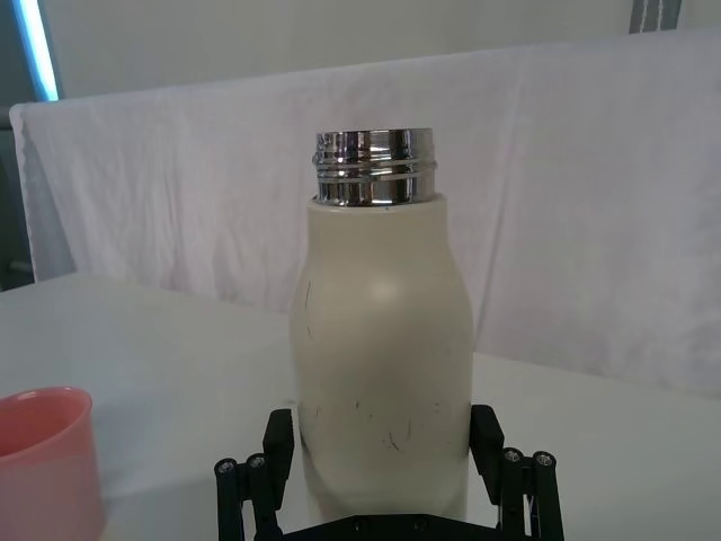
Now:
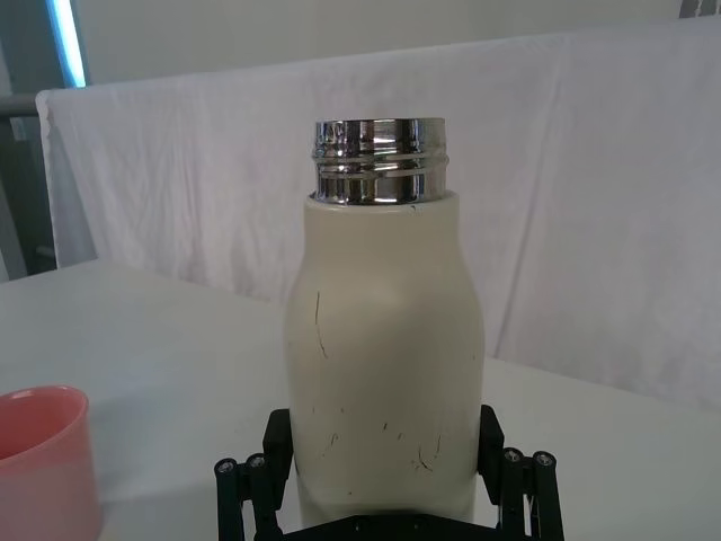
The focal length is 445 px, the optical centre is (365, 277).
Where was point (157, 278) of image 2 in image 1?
[140, 289]
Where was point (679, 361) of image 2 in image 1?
[643, 346]
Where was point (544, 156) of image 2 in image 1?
[513, 159]
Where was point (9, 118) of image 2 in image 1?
out of view
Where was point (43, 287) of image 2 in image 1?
[23, 301]
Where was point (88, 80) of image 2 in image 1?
[61, 93]
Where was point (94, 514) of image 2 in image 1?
[98, 508]
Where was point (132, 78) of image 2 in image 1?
[107, 91]
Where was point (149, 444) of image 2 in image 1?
[145, 444]
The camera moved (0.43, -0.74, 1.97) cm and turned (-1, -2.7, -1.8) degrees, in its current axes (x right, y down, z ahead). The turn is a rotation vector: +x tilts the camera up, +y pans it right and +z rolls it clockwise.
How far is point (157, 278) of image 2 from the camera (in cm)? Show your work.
In image 1: (140, 289)
Lens distortion: small
Corrected for the turn = (140, 289) rotated by (1, 2.7, 1.8) degrees = (166, 274)
Shift in x = 166 − 157 = 9 px, too small to triangulate
Depth by eye ≈ 74.3 cm
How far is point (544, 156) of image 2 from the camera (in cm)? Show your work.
In image 1: (513, 159)
Lens distortion: small
Corrected for the turn = (513, 159) rotated by (1, 2.7, 1.8) degrees = (541, 154)
Shift in x = 541 − 544 = -3 px, too small to triangulate
Depth by eye ≈ 42.2 cm
